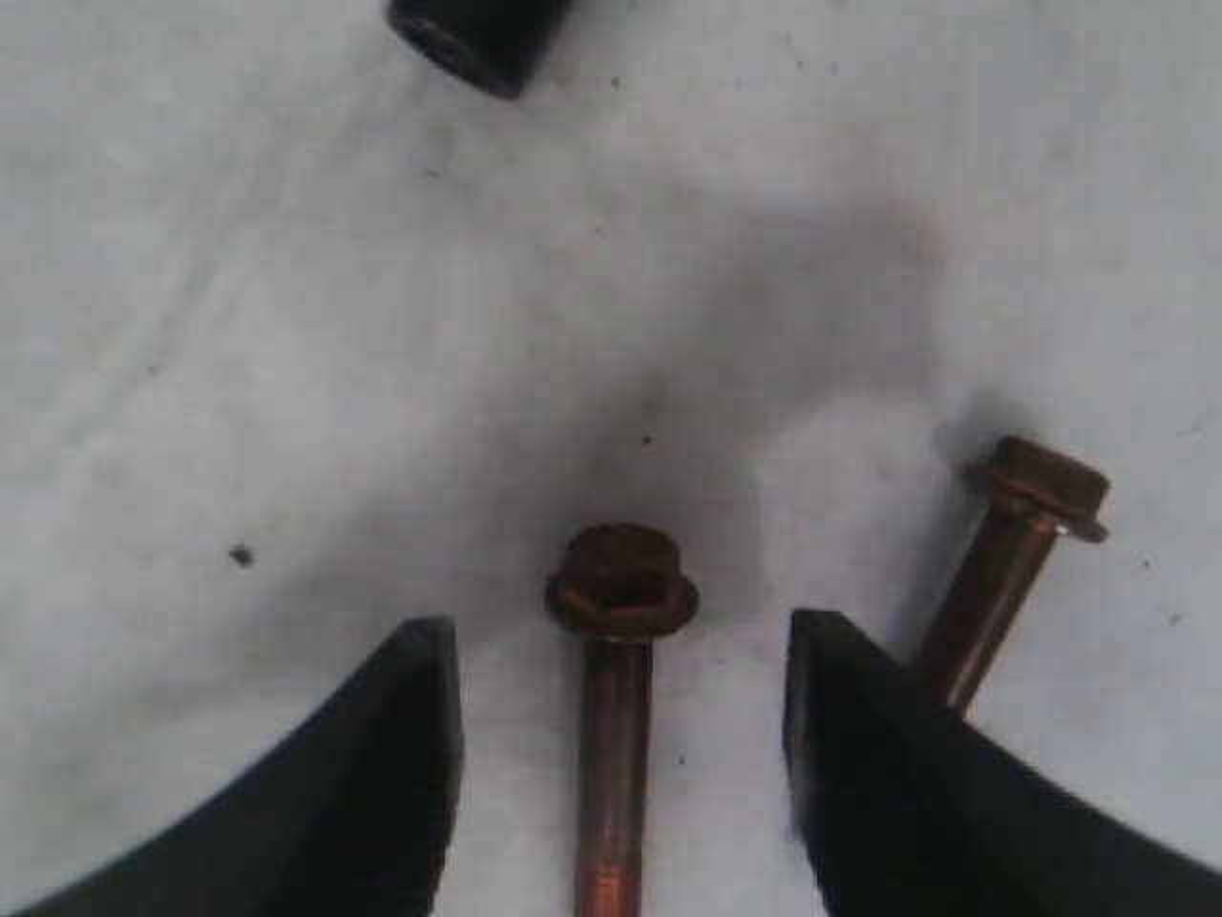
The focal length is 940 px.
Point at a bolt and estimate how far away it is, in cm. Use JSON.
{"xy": [1045, 495], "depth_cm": 13.1}
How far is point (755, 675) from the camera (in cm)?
14.0
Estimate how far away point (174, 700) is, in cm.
11.9
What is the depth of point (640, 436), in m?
0.127
